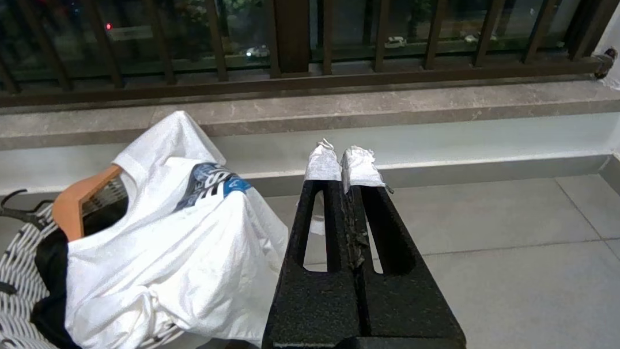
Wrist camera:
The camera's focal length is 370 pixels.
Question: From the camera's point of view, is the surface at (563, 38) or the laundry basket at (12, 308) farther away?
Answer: That would be the surface at (563, 38).

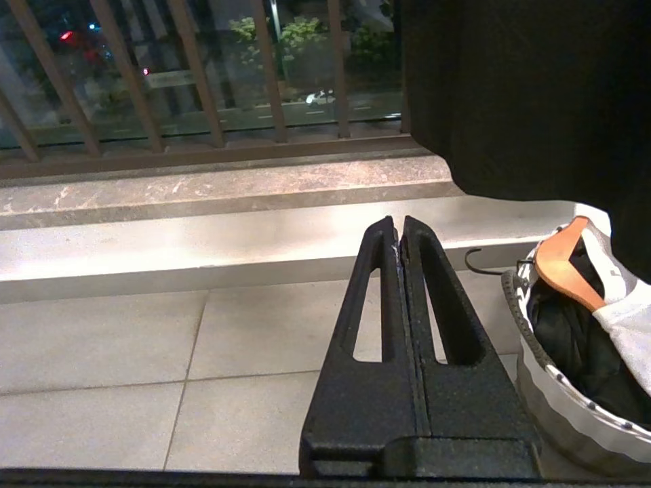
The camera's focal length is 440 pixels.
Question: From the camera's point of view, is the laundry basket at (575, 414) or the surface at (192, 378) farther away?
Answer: That would be the surface at (192, 378).

